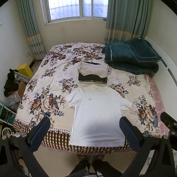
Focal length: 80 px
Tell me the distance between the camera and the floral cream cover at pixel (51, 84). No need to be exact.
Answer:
0.84 meters
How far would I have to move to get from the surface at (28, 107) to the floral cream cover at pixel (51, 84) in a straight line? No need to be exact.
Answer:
0.36 meters
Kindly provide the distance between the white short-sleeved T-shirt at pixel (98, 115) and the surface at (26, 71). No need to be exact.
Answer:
1.57 meters
